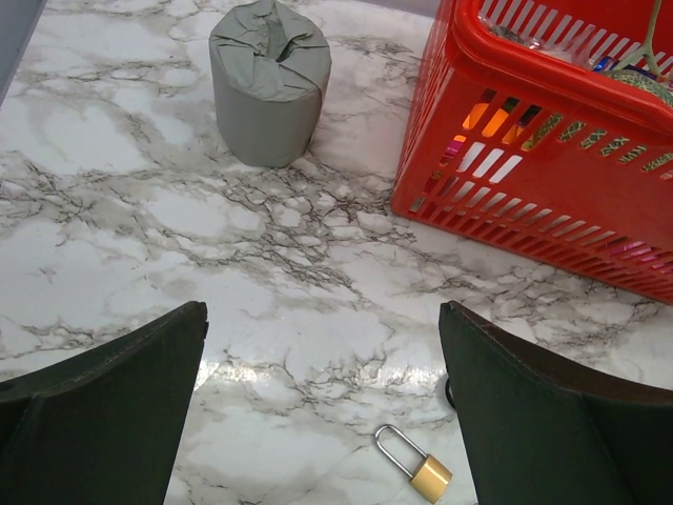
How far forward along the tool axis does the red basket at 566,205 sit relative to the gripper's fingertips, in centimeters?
17.6 centimeters
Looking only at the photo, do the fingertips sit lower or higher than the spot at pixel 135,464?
higher
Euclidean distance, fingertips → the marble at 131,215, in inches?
12.3 inches
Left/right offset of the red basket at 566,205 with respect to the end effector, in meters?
right by 0.200 meters
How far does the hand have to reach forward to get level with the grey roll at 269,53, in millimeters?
287 millimeters
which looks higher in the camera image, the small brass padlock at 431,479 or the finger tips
the finger tips
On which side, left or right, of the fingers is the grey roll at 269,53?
left
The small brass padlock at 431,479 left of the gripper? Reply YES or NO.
NO
